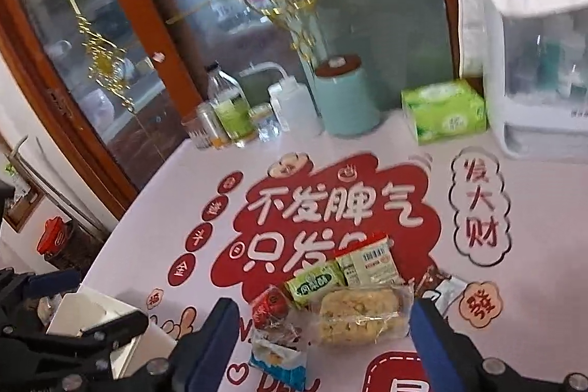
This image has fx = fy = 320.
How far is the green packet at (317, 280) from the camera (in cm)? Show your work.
Real size ≈ 6.8 cm
Edges: (290, 294), (341, 270)
Size in the image = √((341 - 290)² + (294 - 270)²) = 56 px
Depth = focal length · real size / size in the image = 320 · 6.8 / 56 = 38.9 cm
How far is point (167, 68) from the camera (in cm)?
65.6
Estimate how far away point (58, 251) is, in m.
1.08
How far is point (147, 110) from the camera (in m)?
0.84
